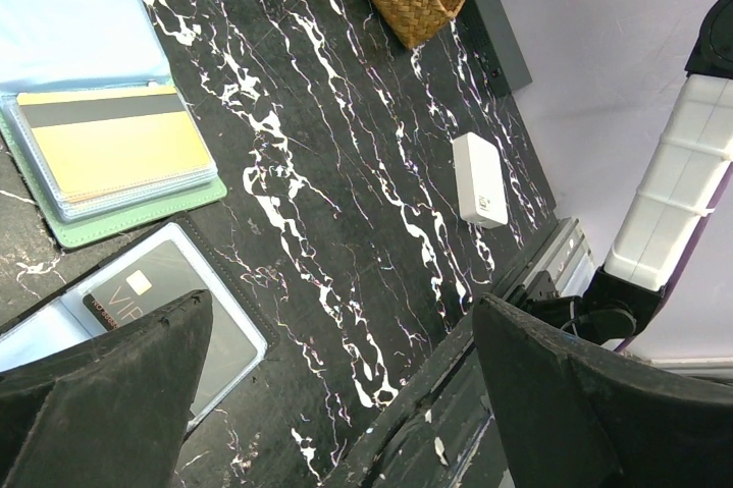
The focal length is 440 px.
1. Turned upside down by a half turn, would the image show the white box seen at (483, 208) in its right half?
No
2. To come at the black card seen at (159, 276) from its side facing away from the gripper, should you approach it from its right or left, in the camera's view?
Left
